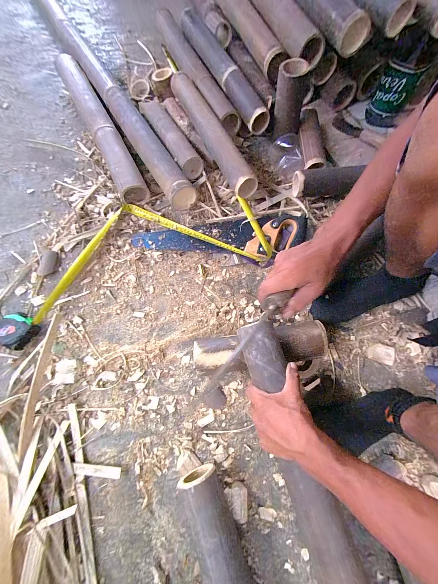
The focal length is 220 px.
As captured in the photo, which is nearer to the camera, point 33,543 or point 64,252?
point 33,543

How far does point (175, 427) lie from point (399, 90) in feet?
3.41

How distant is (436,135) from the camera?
0.16 m

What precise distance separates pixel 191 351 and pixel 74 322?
0.993ft

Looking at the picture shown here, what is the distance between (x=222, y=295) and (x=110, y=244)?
0.34m

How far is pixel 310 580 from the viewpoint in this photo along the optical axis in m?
0.36

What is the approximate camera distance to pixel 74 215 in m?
0.65

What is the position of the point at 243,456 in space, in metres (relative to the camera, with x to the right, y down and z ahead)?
(0.053, 0.345, 0.436)

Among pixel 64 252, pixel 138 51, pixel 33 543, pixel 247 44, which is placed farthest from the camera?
pixel 138 51

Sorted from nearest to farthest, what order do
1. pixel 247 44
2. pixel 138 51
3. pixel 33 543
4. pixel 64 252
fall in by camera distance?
pixel 33 543, pixel 64 252, pixel 247 44, pixel 138 51

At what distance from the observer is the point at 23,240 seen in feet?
2.13

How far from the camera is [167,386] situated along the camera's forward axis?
491 mm

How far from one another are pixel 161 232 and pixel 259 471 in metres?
0.61

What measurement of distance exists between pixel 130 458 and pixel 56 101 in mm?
1143

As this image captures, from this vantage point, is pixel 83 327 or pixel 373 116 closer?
pixel 83 327

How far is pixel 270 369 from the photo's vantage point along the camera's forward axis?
1.266 feet

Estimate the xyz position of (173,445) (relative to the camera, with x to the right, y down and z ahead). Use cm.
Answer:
(-9.5, 32.9, 45.2)

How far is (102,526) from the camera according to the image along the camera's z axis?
16.12 inches

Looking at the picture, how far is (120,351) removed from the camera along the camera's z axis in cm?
52.0

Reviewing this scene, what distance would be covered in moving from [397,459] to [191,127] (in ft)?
3.20

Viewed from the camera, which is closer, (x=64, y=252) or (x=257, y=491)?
(x=257, y=491)

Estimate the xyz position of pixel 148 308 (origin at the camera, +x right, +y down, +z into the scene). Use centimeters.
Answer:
(-17.6, 4.6, 55.8)

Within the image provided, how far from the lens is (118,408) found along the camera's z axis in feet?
1.59
